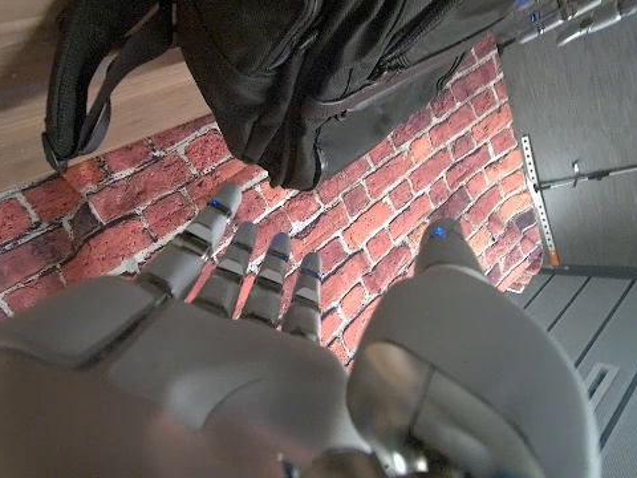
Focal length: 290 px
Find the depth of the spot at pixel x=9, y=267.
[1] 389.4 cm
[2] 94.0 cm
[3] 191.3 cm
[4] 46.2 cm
4

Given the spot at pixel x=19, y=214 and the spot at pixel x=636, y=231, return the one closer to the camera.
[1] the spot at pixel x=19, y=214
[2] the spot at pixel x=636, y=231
1

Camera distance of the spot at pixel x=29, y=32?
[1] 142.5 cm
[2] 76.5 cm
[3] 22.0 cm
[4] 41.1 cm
3

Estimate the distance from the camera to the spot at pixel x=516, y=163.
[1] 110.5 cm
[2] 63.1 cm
1

